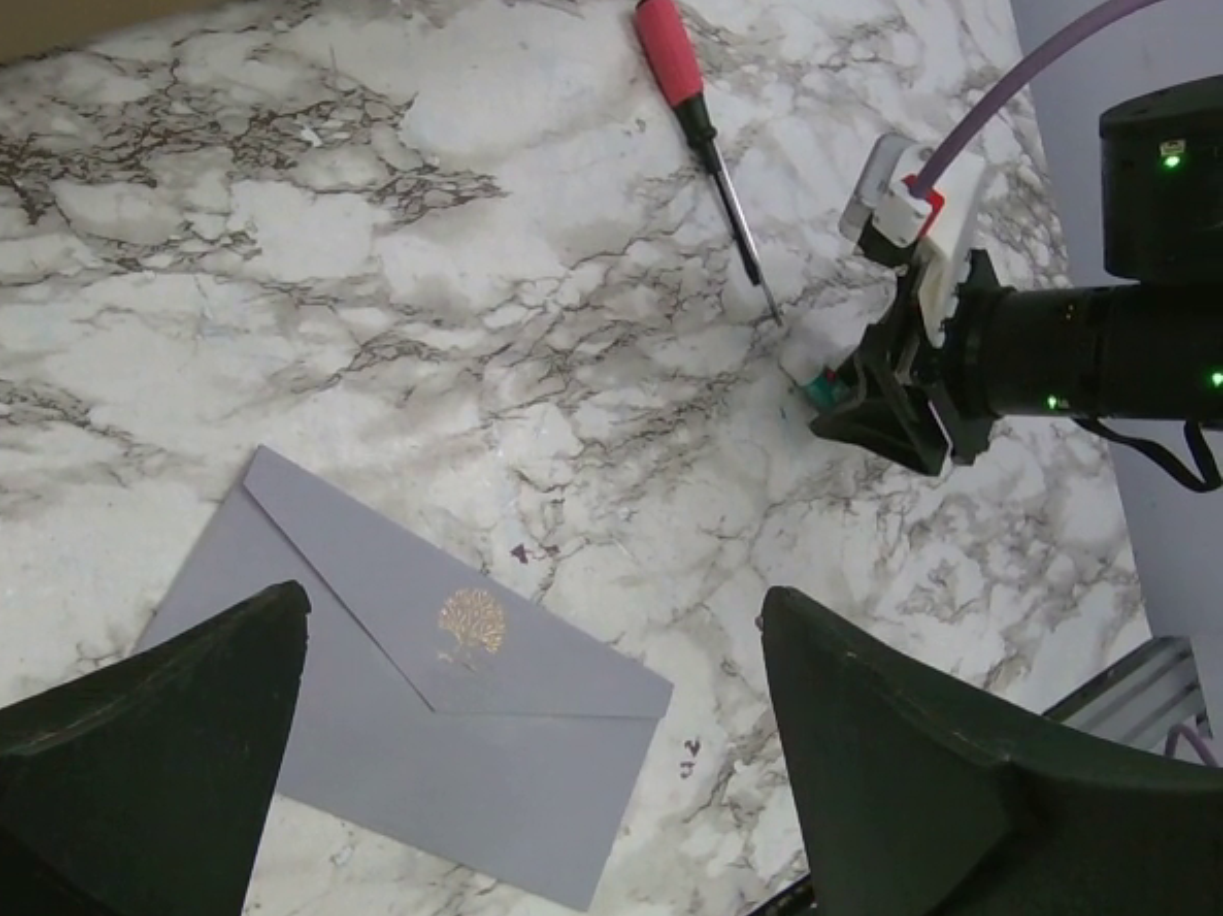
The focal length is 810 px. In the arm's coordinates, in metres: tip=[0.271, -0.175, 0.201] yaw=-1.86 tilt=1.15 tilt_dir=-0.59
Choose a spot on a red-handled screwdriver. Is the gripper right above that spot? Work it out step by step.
Red-handled screwdriver: at (660, 29)
Spot straight below the gripper: (282, 632)
Gap right in the image ≈ 0.169 m
Gap up in the image ≈ 0.317 m
Image right, in the arm's axes = (cos(yaw), sin(yaw)) = (cos(-1.86), sin(-1.86)) = (-0.285, -0.958)
Image up, in the arm's axes = (-sin(yaw), cos(yaw)) = (0.958, -0.285)
Move = gap right × image right + gap up × image up = 0.169 × (-0.285, -0.958) + 0.317 × (0.958, -0.285) = (0.256, -0.252) m
New position = tip + move = (0.271, -0.175) + (0.256, -0.252) = (0.527, -0.427) m
Length of the move = √(0.256² + (-0.252)²) = 0.359 m
Lined up (within 0.02 m)? 0.359 ≥ 0.02, so no
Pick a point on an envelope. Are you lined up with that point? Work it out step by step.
Envelope: at (469, 729)
Spot straight below the gripper: (282, 632)
Gap right in the image ≈ 0.079 m
Gap up in the image ≈ -0.040 m
Image right, in the arm's axes = (cos(yaw), sin(yaw)) = (cos(-1.86), sin(-1.86)) = (-0.285, -0.958)
Image up, in the arm's axes = (-sin(yaw), cos(yaw)) = (0.958, -0.285)
Move = gap right × image right + gap up × image up = 0.079 × (-0.285, -0.958) + (-0.040) × (0.958, -0.285) = (-0.061, -0.064) m
New position = tip + move = (0.271, -0.175) + (-0.061, -0.064) = (0.210, -0.239) m
Length of the move = √((-0.061)² + (-0.064)²) = 0.088 m
Lined up (within 0.02 m)? 0.088 ≥ 0.02, so no
